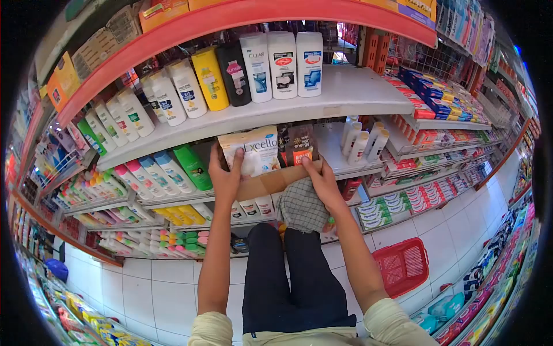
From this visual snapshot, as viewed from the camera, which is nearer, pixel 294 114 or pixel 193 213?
pixel 294 114

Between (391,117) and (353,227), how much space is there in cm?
51.1

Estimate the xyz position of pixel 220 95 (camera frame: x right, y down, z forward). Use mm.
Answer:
(-106, -159, 303)

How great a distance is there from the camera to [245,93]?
1.034ft

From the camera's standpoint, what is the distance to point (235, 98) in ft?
1.05

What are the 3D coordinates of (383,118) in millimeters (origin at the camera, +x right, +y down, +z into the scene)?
(434, -237, 587)

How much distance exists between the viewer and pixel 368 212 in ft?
3.05

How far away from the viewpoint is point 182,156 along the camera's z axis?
40.0 cm

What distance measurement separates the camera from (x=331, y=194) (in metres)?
0.35

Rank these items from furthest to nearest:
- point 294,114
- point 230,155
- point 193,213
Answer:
point 193,213, point 230,155, point 294,114

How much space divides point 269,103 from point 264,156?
0.366 ft

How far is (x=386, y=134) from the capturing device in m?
0.44

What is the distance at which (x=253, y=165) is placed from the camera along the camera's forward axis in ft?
1.22

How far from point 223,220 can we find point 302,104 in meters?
0.28

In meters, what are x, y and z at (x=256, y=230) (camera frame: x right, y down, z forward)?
(-0.067, 0.180, 0.579)

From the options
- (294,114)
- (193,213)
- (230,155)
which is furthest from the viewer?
(193,213)

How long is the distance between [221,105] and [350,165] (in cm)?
41.1

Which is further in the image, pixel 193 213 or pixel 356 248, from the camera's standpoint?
pixel 193 213

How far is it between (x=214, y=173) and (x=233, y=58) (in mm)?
235

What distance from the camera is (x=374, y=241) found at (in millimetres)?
970

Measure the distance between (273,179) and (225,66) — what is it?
25.2 centimetres

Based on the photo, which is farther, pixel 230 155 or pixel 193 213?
pixel 193 213

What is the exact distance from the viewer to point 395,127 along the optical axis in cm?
55.0
